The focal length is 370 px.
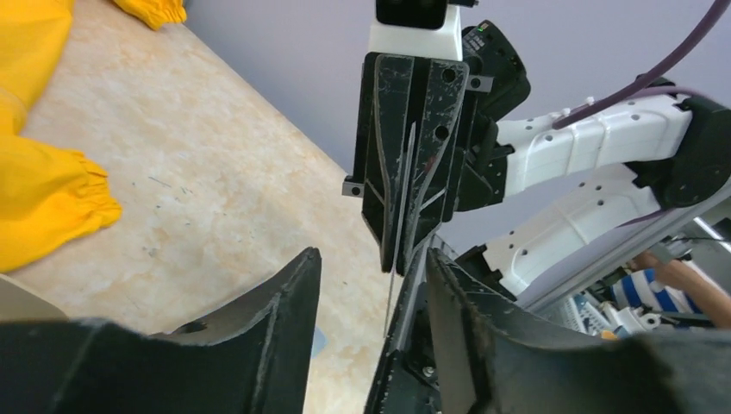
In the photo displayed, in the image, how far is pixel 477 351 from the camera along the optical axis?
8.6 centimetres

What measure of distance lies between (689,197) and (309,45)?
0.675 meters

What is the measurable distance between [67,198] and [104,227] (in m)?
0.039

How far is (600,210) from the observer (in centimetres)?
42.1

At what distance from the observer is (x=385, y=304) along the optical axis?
0.545 meters

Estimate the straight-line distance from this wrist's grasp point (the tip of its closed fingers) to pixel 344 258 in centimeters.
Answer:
41.0

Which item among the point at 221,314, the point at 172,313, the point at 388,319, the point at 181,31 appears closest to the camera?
the point at 221,314

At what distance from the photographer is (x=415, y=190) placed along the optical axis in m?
0.192

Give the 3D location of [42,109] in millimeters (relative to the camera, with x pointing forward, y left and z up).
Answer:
(378, 338, 100)

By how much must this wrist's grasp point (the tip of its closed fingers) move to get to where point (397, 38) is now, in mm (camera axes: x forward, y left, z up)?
(73, -16, 120)

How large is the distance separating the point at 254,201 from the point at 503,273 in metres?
0.338

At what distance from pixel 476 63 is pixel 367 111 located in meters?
0.107

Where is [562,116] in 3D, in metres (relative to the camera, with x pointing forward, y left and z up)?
(0.357, -0.184, 0.087)

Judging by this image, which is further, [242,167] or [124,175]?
[242,167]

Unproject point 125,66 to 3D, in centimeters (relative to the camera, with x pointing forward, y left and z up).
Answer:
(51.6, 34.5, 19.7)

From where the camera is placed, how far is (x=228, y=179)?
0.501 m

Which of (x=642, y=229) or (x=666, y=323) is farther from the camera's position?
(x=666, y=323)

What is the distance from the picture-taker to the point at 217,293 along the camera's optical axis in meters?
0.369

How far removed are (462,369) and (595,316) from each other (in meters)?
0.887

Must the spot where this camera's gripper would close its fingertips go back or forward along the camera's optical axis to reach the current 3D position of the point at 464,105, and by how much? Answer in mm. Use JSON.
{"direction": "forward", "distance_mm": 88}

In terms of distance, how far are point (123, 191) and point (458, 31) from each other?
13.88 inches

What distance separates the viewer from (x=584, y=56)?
0.639 meters

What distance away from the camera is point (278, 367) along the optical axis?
3.77 inches

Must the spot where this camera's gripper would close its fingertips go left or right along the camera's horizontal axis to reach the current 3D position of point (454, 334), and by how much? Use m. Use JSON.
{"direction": "right", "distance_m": 0.024}

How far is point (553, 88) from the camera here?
0.669m

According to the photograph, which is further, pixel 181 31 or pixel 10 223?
pixel 181 31

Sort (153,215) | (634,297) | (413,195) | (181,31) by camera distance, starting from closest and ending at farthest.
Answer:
(413,195) → (153,215) → (181,31) → (634,297)
